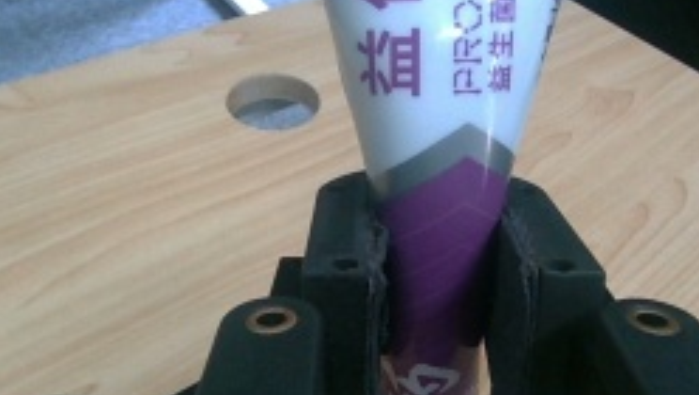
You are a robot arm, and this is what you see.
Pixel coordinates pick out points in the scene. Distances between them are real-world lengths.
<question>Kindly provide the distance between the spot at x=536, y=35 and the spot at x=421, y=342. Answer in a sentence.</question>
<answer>The direct distance between the spot at x=536, y=35 and the spot at x=421, y=342 works out to 47 mm.</answer>
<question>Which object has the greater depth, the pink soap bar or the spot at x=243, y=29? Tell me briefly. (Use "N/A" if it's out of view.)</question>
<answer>N/A</answer>
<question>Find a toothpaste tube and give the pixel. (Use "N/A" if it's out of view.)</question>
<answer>x=435, y=49</answer>
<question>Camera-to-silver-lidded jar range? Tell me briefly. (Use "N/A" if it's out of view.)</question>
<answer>N/A</answer>
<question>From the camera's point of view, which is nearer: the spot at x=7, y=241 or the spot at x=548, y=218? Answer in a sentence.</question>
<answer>The nearer to the camera, of the spot at x=7, y=241 and the spot at x=548, y=218, is the spot at x=548, y=218.</answer>
